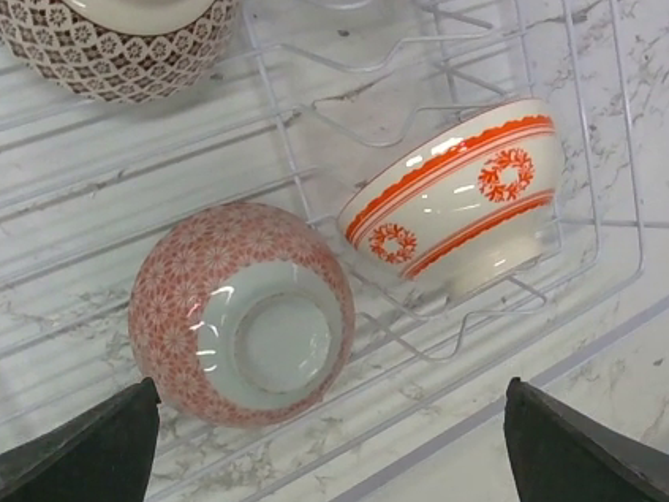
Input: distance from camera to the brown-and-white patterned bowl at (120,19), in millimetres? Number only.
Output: 217
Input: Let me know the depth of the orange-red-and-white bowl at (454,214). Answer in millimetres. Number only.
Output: 255
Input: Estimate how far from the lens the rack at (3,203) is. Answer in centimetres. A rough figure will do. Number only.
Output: 27
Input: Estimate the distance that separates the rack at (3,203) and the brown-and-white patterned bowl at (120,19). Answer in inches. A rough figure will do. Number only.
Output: 4
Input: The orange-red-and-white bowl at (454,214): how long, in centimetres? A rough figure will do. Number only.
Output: 10
